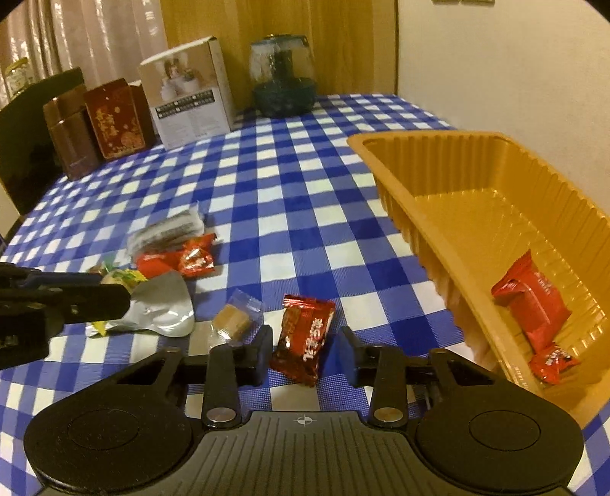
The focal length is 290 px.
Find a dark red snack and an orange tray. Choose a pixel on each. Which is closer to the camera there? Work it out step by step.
Dark red snack: at (303, 338), depth ≈ 16.4 cm
Orange tray: at (477, 168), depth ≈ 26.5 cm
Depths: 16.4 < 26.5
Closer: dark red snack
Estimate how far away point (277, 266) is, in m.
0.226
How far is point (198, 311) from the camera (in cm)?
20.2
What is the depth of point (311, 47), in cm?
48.3
